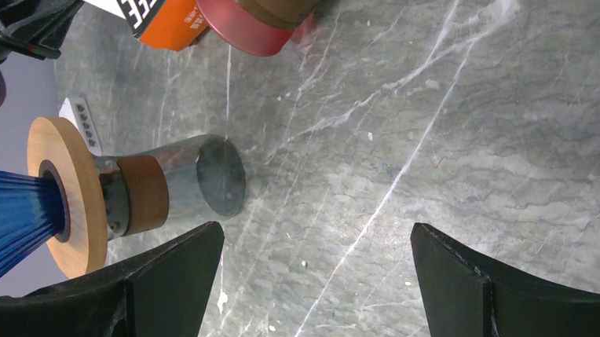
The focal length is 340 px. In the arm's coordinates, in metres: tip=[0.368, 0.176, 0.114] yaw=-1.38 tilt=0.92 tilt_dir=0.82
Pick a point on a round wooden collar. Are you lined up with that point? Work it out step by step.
Round wooden collar: at (56, 144)
Where the gripper would land, going straight down: (416, 194)
Error right in the image ≈ -0.186 m
Error up in the image ≈ 0.034 m
Image right, in the arm's axes = (cos(yaw), sin(yaw)) = (cos(-1.38), sin(-1.38)) = (0.190, -0.982)
Image up, in the arm's axes = (-sin(yaw), cos(yaw)) = (0.982, 0.190)
Move = error right · image right + error up · image up = -0.186 · (0.190, -0.982) + 0.034 · (0.982, 0.190) = (-0.002, 0.189) m
Goal = tip + move = (0.368, 0.176) + (-0.002, 0.189) = (0.366, 0.365) m
Distance to move = √((-0.002)² + 0.189²) = 0.189 m
Lined up (within 0.02 m)? 0.189 ≥ 0.02, so no
